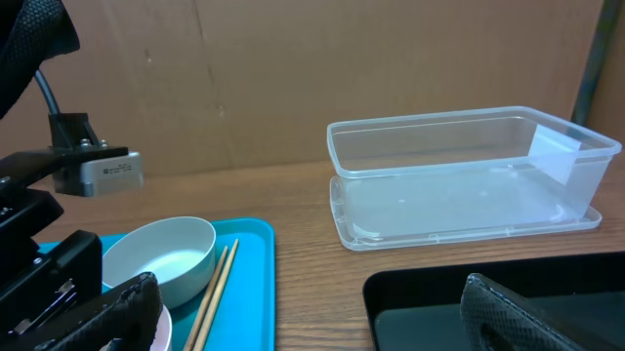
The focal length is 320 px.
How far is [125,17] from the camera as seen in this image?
0.520 m

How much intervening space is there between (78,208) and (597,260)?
2.381ft

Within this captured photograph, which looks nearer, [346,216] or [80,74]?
[346,216]

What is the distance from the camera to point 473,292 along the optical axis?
0.292ft

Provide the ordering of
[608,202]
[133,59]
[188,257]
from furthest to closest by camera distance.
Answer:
[133,59] → [608,202] → [188,257]

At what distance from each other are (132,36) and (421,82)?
516 millimetres

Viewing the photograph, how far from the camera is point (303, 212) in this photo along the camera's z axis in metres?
0.481

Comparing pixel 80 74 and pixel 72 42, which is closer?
pixel 72 42

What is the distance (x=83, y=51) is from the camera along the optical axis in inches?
21.30

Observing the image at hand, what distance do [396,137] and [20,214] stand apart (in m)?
0.451

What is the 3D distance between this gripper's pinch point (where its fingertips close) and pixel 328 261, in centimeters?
29.1

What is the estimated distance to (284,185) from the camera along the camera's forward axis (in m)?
0.563

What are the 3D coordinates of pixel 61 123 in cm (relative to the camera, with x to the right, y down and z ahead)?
(-17.1, -3.5, 21.5)

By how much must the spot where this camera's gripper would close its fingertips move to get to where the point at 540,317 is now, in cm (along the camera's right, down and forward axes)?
(4.8, -0.5, -2.9)

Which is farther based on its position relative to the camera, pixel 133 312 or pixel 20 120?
pixel 20 120

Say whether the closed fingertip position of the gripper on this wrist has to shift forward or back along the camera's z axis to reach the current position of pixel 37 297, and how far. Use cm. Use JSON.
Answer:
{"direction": "forward", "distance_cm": 5.9}

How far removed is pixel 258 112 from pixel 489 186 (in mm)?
408

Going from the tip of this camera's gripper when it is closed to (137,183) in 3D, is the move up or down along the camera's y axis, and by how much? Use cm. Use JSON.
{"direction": "up", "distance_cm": 2.8}

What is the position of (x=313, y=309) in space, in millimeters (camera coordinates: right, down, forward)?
(4, 135, 316)

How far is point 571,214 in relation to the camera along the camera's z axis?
39.9 cm

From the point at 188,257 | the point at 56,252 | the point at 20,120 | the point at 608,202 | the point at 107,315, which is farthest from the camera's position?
the point at 20,120

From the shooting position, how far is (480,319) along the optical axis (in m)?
0.085

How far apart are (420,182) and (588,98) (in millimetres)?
541

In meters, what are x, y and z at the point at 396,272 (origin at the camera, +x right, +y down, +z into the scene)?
(0.081, 0.091, 0.293)

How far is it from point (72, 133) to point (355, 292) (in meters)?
0.285

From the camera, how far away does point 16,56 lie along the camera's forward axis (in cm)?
14.7

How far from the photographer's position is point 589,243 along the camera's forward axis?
0.363m
